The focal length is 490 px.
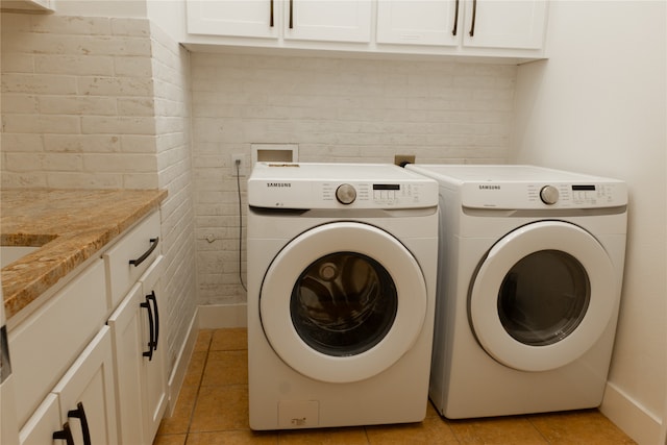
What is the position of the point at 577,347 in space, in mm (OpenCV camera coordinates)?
(891, 456, 1779)

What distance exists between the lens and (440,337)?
6.07 feet

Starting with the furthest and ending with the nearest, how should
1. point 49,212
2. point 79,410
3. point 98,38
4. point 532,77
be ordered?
point 532,77
point 98,38
point 49,212
point 79,410

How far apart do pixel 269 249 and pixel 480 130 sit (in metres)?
1.58

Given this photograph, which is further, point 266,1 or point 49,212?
point 266,1

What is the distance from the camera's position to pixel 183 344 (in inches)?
86.4

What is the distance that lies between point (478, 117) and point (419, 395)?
154 centimetres

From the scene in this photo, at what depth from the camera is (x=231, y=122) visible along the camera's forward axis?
2420mm

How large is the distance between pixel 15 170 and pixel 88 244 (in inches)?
35.3

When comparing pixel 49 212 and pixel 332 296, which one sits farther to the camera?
pixel 332 296

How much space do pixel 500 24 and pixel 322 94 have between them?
2.92 feet

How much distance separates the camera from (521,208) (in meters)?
1.67

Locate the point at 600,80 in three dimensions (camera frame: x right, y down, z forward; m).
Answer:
(1.05, -0.56, 1.92)

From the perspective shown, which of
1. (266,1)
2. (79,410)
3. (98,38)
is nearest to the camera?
(79,410)

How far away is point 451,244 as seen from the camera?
68.1 inches

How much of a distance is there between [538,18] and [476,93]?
18.4 inches

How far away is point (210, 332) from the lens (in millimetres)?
2594

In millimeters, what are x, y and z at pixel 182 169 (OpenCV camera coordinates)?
(-673, -237, 2180)

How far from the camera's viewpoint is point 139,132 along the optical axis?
5.47 ft

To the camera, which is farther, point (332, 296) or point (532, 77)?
point (532, 77)

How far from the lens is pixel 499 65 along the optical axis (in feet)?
8.42

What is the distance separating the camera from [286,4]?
6.73 ft

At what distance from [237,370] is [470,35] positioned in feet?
6.07
